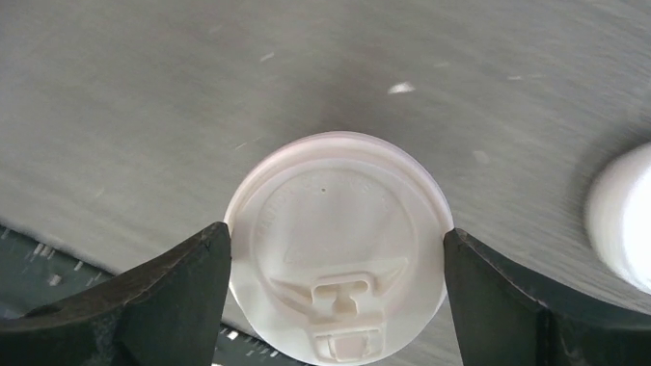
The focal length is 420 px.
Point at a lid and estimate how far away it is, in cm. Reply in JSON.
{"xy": [340, 221], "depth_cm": 14.8}
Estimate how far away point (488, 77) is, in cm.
24.9
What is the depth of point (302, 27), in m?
0.246
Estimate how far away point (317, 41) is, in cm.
24.8
